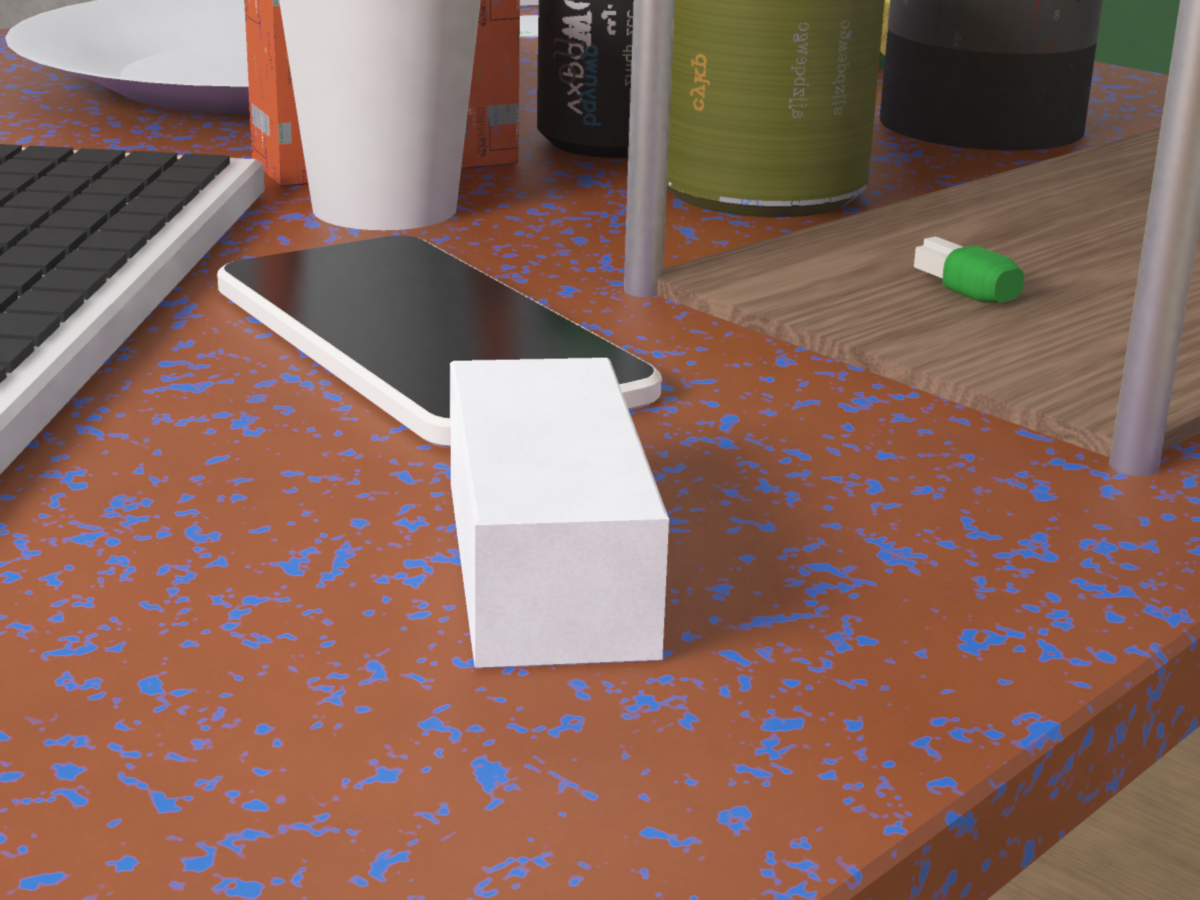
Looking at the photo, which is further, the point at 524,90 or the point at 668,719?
the point at 524,90

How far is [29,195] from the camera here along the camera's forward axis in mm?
600

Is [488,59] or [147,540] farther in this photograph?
[488,59]

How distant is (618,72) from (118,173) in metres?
0.198

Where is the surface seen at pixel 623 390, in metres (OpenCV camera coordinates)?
(0.006, -0.016, 0.485)

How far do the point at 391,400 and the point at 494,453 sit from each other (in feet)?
0.336

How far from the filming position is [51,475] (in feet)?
1.454

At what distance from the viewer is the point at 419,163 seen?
624mm

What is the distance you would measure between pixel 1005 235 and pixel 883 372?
13.5 cm

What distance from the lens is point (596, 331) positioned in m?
0.546

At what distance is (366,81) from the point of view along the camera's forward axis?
60.5 centimetres

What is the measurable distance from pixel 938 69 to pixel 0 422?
449 millimetres

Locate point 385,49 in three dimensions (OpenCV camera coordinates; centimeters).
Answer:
(-7.0, -13.1, 60.0)

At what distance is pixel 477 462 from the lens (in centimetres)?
37.6

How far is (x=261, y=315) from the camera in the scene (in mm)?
540

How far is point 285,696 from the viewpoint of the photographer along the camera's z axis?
354 millimetres

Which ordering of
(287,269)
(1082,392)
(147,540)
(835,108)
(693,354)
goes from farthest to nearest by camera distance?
(835,108)
(287,269)
(693,354)
(1082,392)
(147,540)

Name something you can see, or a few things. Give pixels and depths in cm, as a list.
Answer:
- box (555,515): 35.5 cm
- plug (971,270): 55.8 cm
